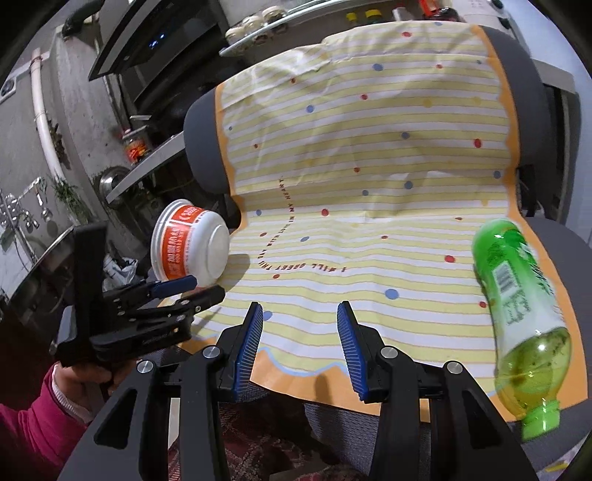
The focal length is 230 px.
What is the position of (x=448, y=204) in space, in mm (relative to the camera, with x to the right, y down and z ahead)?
(252, -80, 316)

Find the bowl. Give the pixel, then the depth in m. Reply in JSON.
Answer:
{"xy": [188, 244], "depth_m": 0.276}

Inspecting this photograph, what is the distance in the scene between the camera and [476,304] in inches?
6.76

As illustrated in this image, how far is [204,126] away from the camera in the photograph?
459 mm

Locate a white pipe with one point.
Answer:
(44, 122)

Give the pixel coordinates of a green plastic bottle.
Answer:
[518,296]

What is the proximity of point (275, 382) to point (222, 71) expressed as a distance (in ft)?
3.535

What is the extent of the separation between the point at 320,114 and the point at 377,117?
95 mm

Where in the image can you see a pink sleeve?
(33, 425)

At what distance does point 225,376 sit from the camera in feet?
0.222

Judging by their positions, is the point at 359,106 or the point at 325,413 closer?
the point at 325,413

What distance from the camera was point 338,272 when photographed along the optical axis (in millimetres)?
274

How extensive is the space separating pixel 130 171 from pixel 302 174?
38.71 inches

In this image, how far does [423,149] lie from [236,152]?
0.370 m

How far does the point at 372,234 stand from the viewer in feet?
1.080

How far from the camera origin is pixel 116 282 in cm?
132.5

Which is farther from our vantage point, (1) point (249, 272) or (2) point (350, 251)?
(1) point (249, 272)

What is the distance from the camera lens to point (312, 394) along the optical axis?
15.7cm

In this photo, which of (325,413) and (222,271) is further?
(222,271)

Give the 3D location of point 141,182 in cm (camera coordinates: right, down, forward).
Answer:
(-101.2, -44.8, 116.9)

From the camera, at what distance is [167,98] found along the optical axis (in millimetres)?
894
